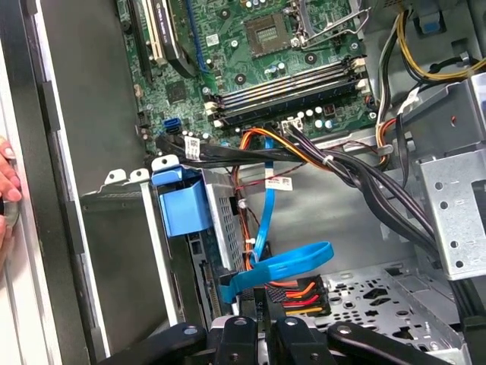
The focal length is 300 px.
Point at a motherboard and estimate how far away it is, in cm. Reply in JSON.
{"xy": [222, 68], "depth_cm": 32.3}
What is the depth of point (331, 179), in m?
0.318
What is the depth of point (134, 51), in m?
0.342
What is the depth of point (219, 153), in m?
0.253
